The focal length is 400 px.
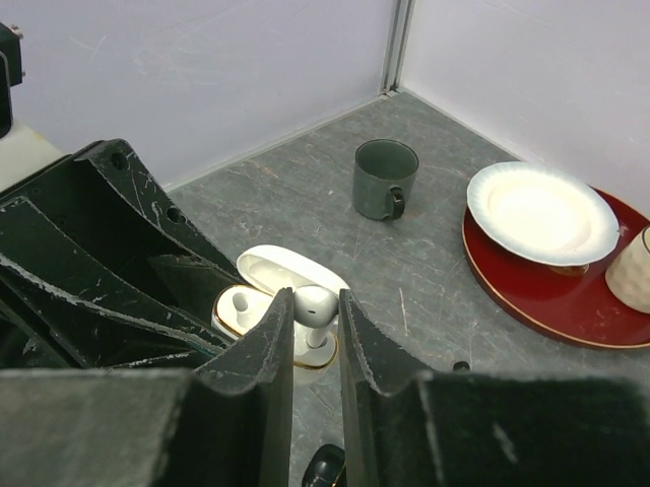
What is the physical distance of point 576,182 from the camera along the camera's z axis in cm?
60.4

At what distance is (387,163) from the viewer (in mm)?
591

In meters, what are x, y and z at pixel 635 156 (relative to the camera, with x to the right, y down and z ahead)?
(0.471, -0.132, 0.593)

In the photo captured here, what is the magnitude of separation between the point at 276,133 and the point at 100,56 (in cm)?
34.4

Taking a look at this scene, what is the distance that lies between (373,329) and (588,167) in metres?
0.712

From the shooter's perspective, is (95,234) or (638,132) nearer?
(95,234)

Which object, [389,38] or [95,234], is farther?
[389,38]

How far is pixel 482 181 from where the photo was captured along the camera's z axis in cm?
60.3

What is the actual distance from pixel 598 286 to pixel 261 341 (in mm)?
583

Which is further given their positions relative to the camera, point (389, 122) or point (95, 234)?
point (389, 122)

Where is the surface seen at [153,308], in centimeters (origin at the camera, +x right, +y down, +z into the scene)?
(-6.7, 2.5, 15.5)

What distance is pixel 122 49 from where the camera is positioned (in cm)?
52.1

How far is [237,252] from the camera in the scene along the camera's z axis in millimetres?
554

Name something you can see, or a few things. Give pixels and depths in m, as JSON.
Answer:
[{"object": "white earbud", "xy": [317, 300], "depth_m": 0.145}, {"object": "lid", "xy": [289, 272], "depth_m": 0.164}]

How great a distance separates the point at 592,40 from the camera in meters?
0.568

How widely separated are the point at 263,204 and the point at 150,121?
0.708 feet

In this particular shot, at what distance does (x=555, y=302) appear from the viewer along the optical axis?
0.512m

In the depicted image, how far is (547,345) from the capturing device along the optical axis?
479mm
